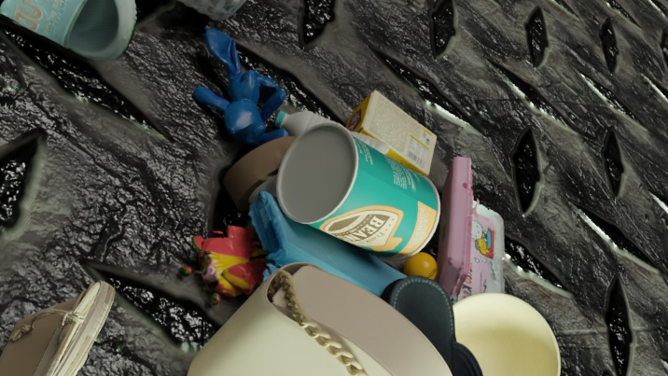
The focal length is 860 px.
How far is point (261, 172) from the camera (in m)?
0.88
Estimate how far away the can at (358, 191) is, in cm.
86.7
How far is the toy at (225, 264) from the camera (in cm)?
84.7
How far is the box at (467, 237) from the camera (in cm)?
108.6
